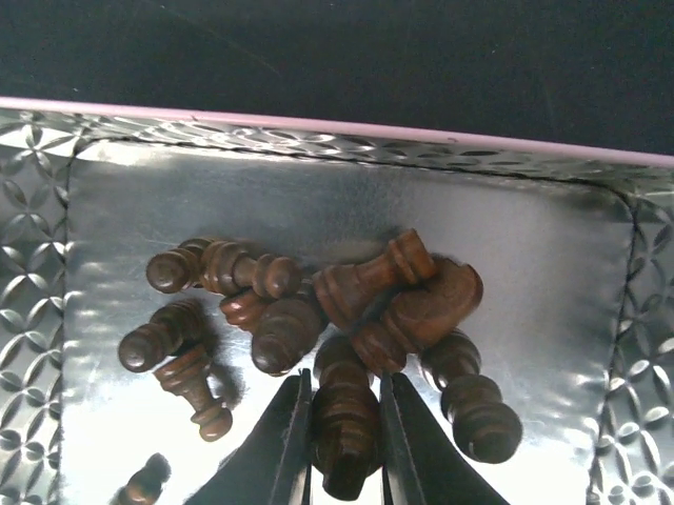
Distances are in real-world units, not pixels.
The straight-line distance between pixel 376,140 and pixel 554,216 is 66 mm.
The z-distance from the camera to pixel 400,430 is 65 mm.
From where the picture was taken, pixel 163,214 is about 127 mm away.
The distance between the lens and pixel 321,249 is 124 mm.
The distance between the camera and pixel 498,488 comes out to 126 mm.
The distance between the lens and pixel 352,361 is 110 mm.
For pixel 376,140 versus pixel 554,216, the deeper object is pixel 554,216.
